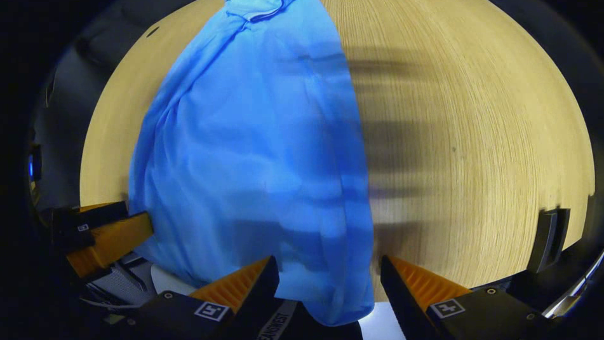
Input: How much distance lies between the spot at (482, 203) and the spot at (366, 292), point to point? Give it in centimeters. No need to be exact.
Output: approx 12 centimeters
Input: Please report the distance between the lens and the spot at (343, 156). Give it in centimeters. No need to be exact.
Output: Approximately 13 centimeters.
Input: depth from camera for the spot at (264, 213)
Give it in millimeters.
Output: Roughly 145 millimeters from the viewpoint.
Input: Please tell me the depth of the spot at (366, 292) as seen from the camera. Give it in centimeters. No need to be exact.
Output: It's about 12 centimeters away.
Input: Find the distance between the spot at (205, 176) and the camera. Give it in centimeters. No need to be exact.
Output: 16 centimeters from the camera.
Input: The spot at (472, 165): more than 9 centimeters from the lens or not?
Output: Yes
